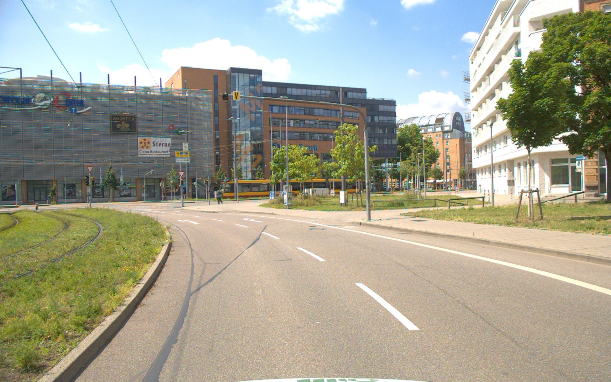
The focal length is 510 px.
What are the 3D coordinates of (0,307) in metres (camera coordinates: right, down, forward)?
(-3.81, 1.40, 6.30)

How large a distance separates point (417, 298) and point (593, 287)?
9.39 ft

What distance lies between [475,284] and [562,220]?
12701mm

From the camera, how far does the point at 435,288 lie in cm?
821

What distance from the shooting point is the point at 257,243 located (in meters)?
16.0

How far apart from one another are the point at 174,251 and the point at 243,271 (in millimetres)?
4369

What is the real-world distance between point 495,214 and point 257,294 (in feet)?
62.5

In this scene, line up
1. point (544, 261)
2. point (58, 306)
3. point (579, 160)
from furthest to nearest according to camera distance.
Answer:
point (579, 160) > point (544, 261) > point (58, 306)

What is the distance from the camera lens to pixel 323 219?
2958 cm

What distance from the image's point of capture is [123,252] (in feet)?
42.5

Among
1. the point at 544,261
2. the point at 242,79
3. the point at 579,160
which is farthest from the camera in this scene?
the point at 579,160

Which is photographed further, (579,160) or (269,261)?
(579,160)

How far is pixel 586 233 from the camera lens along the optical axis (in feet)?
47.9

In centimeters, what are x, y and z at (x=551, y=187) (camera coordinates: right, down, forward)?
(2127, -6, 4540)

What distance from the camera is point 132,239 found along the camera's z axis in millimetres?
15949

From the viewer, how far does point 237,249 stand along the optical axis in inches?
571

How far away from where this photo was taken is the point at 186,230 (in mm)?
21996

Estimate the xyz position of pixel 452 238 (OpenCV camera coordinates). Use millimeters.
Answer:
(4616, 1559, 16738)

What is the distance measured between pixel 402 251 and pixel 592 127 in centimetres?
2009

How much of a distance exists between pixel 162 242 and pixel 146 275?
5987 millimetres

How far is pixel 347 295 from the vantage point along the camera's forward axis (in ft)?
25.1

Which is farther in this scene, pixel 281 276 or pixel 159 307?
pixel 281 276

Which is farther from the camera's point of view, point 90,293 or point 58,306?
point 90,293
